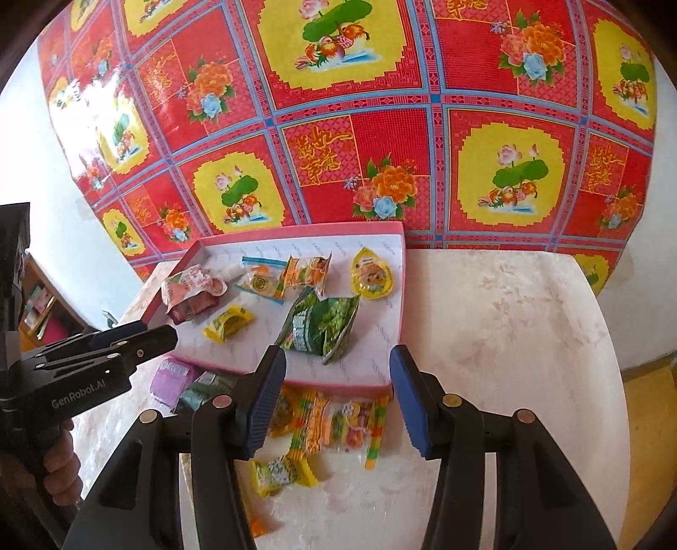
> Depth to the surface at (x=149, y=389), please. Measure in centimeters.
20.8 cm
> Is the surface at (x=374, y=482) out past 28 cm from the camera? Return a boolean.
false
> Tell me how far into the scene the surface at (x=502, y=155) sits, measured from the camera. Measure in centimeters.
17.8 cm
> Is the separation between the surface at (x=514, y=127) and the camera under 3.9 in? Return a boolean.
false
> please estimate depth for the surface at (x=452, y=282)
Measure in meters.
0.230 m
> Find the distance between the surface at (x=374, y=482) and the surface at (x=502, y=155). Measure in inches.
10.9 in
